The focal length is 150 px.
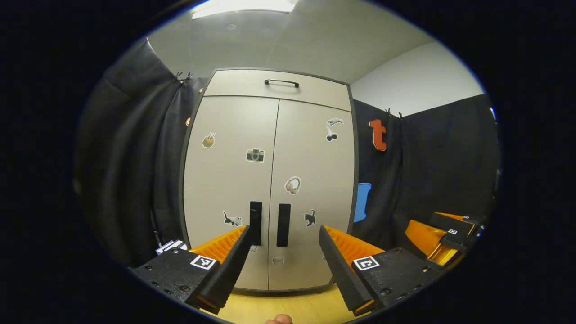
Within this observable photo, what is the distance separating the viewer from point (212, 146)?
336mm

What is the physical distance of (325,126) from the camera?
14.99 inches

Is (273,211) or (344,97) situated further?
(344,97)

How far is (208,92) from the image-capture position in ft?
1.163

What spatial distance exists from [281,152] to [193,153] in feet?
0.781

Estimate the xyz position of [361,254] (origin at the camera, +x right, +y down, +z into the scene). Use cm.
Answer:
(5.7, 7.8, 7.9)

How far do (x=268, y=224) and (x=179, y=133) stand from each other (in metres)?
0.735

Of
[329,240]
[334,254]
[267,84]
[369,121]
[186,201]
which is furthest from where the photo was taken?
[369,121]

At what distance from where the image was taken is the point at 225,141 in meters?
0.342

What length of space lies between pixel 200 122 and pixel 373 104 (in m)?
1.568

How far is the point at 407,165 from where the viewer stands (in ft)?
2.527

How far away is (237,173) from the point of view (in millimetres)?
338

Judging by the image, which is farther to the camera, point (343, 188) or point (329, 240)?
point (343, 188)

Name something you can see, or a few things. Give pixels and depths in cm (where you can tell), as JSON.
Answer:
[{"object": "grey cabinet", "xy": [270, 180], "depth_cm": 34.7}, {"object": "black handle", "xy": [255, 223], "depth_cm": 32.9}, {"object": "wooden table", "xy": [288, 306]}]

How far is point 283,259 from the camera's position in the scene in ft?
1.074

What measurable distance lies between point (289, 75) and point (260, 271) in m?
0.716

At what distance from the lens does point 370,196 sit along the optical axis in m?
0.770

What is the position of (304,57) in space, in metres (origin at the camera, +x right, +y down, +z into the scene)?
(0.208, -1.449, 1.250)
